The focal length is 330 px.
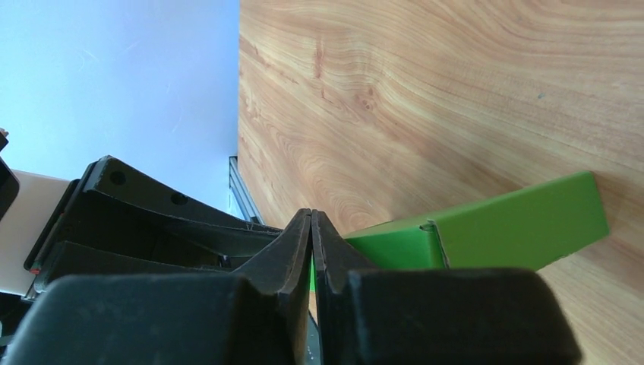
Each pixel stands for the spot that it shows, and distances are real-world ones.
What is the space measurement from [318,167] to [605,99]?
0.241 meters

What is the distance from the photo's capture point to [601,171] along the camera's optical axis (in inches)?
4.67

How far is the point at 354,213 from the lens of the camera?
0.280 metres

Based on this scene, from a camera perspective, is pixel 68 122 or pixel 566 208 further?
pixel 68 122

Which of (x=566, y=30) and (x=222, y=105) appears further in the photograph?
(x=222, y=105)

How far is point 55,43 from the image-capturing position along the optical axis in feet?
1.673

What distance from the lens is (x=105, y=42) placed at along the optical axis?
1.749ft

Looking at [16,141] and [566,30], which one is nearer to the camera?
[566,30]

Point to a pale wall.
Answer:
(115,76)

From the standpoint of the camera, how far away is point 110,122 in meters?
0.597

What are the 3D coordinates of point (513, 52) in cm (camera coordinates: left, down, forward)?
(-8.6, -5.7, 14.2)

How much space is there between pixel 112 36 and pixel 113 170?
49.0 centimetres

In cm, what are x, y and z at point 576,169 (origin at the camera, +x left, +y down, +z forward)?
(-10.0, -0.4, 12.5)

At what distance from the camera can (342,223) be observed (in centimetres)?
30.0

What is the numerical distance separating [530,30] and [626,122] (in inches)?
2.07

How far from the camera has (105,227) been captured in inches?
6.73

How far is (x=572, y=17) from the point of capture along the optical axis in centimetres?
12.1

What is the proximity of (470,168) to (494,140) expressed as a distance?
0.020 m
